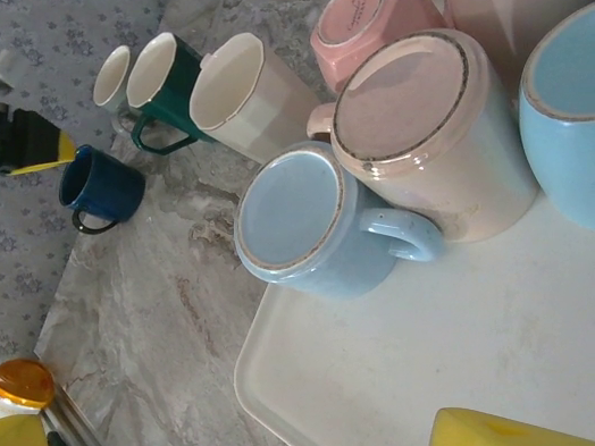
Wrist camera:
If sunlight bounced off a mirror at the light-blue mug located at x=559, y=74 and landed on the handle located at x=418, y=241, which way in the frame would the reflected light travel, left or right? Left
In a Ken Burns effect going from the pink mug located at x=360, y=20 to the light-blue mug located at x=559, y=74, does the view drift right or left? Right
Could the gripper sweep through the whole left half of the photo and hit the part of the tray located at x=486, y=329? No
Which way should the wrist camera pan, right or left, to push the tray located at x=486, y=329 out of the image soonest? Left
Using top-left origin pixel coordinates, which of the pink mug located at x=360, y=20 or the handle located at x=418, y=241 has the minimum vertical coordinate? The pink mug
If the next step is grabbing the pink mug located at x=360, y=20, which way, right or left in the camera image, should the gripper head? Right
